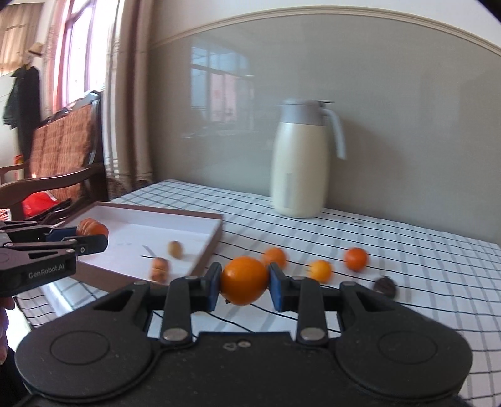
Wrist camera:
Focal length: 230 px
In the real world, how wide is the small orange fruit seen at (244,277)? Roughly is fine. 0.03 m.
I'd like to know the distance between the small orange fruit seen at (244,277) and the small round orange seen at (355,256). Roughly is fine. 0.28 m.
please estimate depth for the small orange fruit seen at (244,277)
Roughly is fine. 0.13 m.
